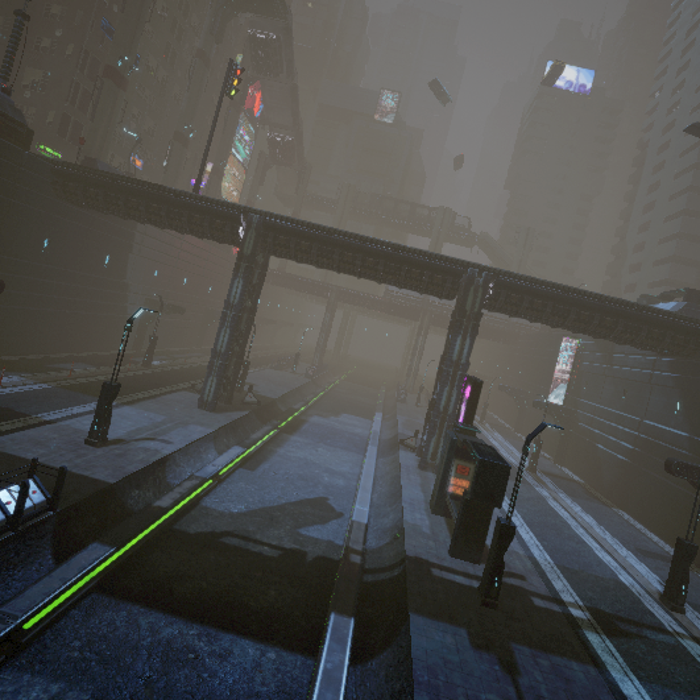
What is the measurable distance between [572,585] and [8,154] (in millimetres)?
33297

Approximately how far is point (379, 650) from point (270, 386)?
94.1 ft

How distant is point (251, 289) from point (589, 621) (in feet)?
73.4

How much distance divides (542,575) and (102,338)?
34.5 metres

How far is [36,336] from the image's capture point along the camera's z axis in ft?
94.5

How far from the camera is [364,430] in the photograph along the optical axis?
35.8 meters

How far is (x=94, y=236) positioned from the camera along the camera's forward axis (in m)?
30.7

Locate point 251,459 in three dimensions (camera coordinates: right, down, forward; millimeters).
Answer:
(-5142, 5675, 22995)

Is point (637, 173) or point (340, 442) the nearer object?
point (340, 442)

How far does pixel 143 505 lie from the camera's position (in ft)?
51.1

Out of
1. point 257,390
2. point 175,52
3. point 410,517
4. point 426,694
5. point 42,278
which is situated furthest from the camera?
point 175,52

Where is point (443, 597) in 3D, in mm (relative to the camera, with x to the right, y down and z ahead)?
(2776, 7202, 12718)

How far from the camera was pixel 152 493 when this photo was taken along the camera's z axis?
53.7 ft

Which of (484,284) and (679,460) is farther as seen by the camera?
(484,284)

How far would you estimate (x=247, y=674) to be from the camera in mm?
10062

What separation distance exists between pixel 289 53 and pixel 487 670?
59.3 metres

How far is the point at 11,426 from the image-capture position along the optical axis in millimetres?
17228

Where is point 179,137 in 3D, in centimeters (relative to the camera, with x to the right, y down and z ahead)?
(-1768, -2229, 4374)

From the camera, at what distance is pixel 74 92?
36.9 m

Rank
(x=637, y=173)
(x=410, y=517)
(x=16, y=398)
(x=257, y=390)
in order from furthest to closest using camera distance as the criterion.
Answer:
(x=637, y=173) > (x=257, y=390) > (x=16, y=398) > (x=410, y=517)

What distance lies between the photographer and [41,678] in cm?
896

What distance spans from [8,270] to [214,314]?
25736 millimetres

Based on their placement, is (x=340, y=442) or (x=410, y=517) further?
(x=340, y=442)
